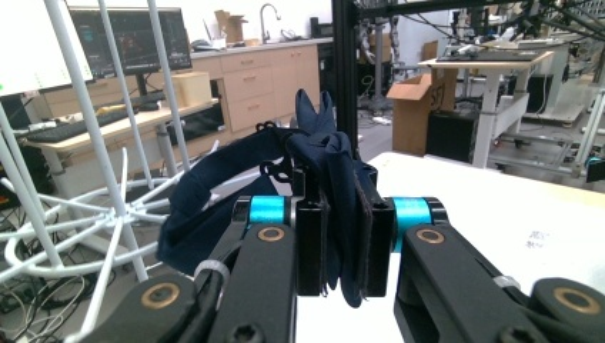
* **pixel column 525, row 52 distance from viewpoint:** 189 cm
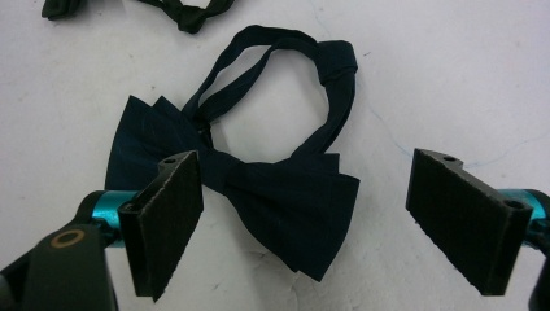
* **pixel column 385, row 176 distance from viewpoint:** 13 cm
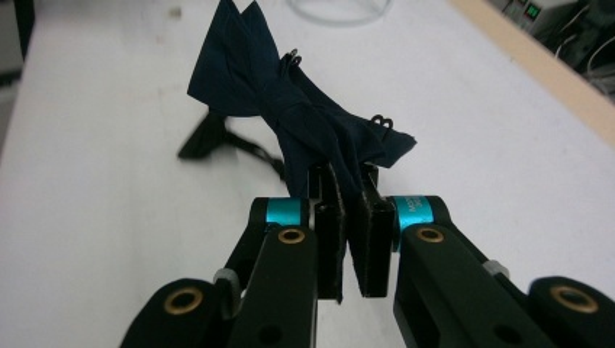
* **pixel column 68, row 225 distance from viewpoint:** 24 cm
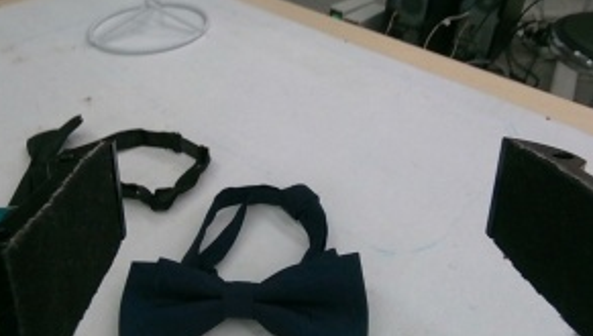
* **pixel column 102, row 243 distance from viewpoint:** 9 cm
